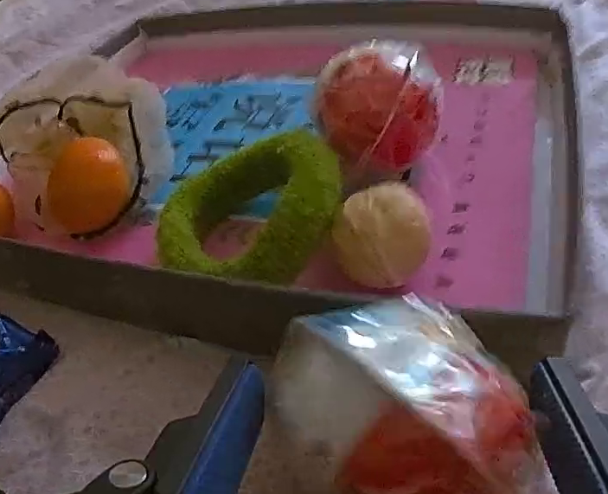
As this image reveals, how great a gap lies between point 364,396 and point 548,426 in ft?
0.12

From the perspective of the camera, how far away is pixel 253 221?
0.21 meters

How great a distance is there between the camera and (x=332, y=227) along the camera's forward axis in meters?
0.16

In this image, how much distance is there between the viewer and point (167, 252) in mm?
179

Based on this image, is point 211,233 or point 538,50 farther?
point 538,50

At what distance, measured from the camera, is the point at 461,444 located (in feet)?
0.28

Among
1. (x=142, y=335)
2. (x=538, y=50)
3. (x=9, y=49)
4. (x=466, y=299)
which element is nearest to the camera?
(x=466, y=299)

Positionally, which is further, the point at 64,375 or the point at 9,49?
the point at 9,49

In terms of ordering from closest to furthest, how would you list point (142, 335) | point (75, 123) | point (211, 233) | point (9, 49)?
point (142, 335)
point (211, 233)
point (75, 123)
point (9, 49)

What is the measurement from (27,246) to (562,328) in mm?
182

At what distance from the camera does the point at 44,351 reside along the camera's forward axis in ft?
0.58

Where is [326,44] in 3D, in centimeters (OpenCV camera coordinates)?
(1.1, -12.8, 32.1)

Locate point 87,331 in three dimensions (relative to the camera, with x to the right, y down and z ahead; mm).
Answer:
(-84, 32, 190)

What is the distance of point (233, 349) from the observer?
172 millimetres

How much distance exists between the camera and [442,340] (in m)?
0.10

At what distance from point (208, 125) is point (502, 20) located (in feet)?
0.58

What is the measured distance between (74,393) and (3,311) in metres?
0.07

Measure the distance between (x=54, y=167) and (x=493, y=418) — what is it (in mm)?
202

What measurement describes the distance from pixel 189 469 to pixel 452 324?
6.2 cm

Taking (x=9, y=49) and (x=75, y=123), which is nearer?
(x=75, y=123)

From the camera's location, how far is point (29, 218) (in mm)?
232

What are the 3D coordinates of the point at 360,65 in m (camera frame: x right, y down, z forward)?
(0.019, -0.067, 0.188)

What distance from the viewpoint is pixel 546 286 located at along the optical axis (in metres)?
0.16
